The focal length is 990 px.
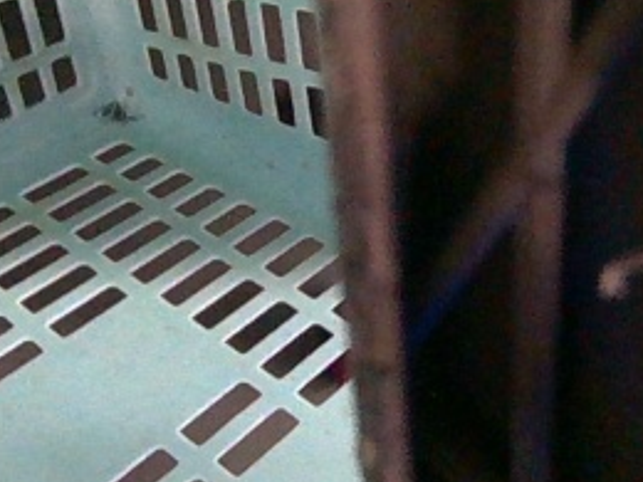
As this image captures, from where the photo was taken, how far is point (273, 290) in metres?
0.170

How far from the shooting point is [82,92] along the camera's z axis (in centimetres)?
19.8

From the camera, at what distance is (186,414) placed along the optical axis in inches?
5.90

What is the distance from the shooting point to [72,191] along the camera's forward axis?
0.629ft

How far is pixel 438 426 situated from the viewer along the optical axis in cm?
6.2

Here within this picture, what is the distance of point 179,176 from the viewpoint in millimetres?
194

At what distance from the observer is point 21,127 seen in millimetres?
191

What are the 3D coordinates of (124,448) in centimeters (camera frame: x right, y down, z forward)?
(-2.7, 2.9, 14.5)

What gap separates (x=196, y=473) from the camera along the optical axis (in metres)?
0.142

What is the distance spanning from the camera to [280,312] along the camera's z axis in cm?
16.6

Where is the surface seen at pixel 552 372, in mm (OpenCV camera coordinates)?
(14, 8, 58)

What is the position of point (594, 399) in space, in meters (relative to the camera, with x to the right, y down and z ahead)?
(0.016, 0.009, 0.056)
